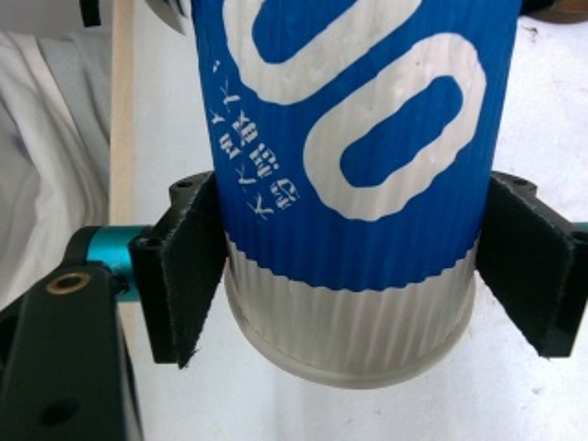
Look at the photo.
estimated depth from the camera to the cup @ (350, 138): 7.1 cm
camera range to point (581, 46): 25.5 cm
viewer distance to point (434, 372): 19.1 cm
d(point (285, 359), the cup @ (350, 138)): 5.7 cm
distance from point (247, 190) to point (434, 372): 15.5 cm
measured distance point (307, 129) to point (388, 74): 1.7 cm
